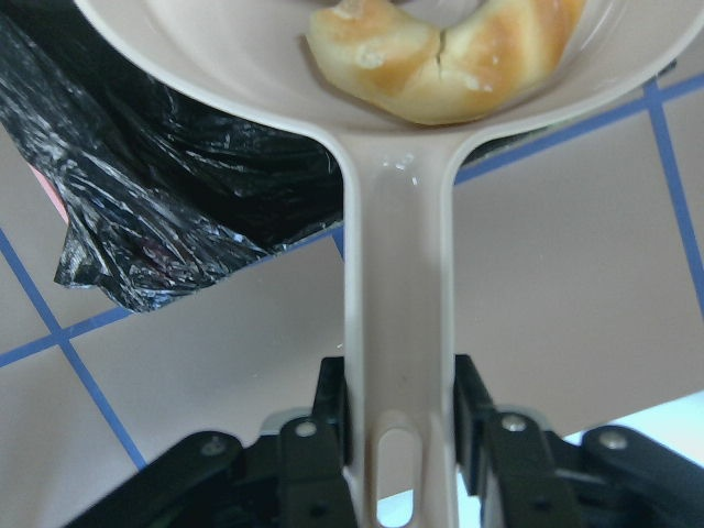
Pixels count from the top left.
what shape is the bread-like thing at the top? it's curved like a crescent.
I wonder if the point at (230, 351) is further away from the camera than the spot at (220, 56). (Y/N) Y
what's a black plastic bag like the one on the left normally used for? it's normally used for holding trash.
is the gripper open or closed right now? it's closed around a pale handle.
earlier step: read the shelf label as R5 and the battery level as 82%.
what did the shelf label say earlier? the shelf label said R5.
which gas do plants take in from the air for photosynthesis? carbon dioxide
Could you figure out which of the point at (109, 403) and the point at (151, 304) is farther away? the point at (109, 403)
